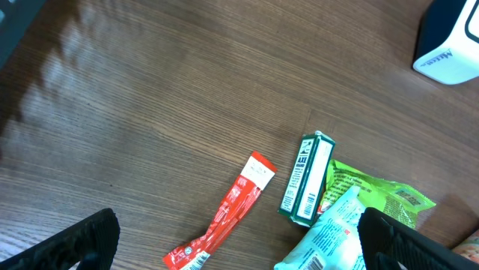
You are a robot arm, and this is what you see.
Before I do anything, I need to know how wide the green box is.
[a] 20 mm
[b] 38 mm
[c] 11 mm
[b]
